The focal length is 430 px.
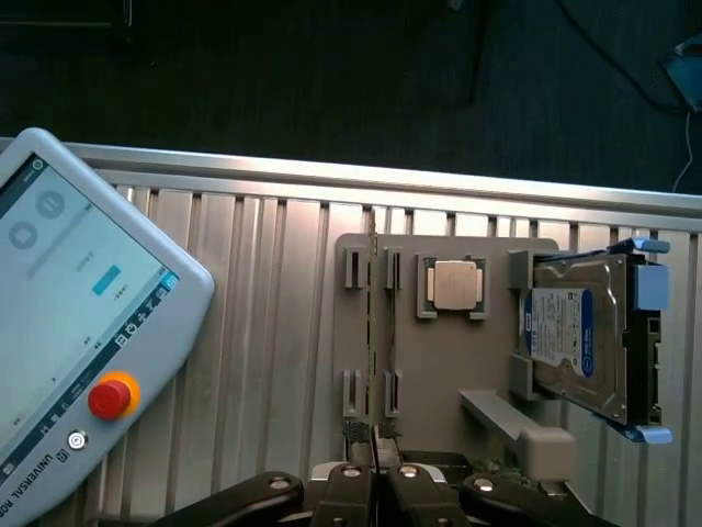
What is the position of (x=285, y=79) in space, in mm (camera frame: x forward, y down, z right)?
(1258, -553, -188)

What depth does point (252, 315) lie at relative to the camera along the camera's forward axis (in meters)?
0.399

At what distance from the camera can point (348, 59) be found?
50.11 inches

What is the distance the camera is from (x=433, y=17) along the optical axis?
1296mm

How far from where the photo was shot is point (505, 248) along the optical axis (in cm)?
40.2

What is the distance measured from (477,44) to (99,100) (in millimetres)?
1093

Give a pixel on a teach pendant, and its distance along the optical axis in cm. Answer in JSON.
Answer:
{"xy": [89, 329], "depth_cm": 36.0}

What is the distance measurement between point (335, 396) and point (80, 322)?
0.746ft

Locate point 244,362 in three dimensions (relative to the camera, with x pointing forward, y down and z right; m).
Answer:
(0.395, 0.086, -0.097)

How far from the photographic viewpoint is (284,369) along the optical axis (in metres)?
0.395

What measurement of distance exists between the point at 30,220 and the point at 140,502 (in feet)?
0.871

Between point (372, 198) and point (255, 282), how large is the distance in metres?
0.135

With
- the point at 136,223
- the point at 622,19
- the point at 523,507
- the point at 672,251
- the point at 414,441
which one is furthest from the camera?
the point at 622,19

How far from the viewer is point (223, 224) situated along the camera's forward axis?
1.315 feet

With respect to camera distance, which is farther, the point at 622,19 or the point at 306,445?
the point at 622,19

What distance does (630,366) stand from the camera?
9.86 inches

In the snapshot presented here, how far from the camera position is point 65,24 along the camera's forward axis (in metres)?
1.118

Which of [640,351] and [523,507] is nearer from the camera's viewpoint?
[523,507]
